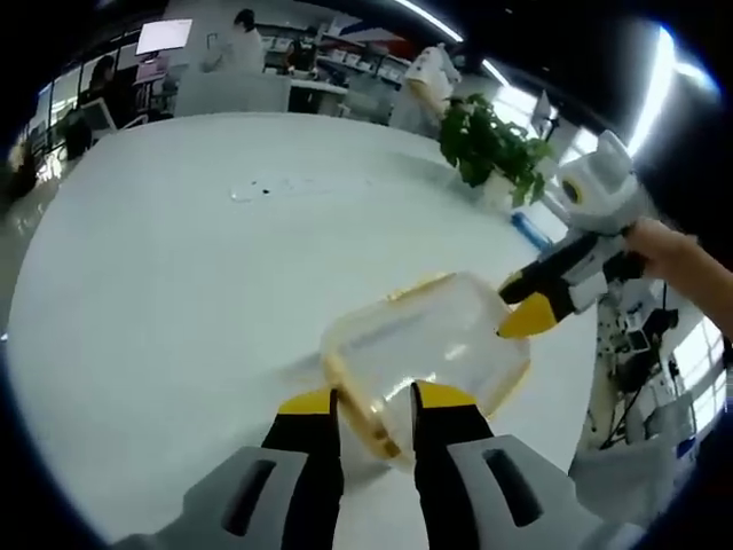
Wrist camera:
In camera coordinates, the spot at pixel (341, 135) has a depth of 655mm.
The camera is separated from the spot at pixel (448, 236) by 422mm.
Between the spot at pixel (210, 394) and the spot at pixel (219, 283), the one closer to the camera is the spot at pixel (210, 394).
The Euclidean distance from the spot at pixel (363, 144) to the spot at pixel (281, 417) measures 723mm.
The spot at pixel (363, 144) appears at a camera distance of 649mm.
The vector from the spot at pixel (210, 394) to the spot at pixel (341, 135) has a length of 734mm.
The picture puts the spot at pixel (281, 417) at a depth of 78mm.
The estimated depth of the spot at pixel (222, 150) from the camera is 378mm.
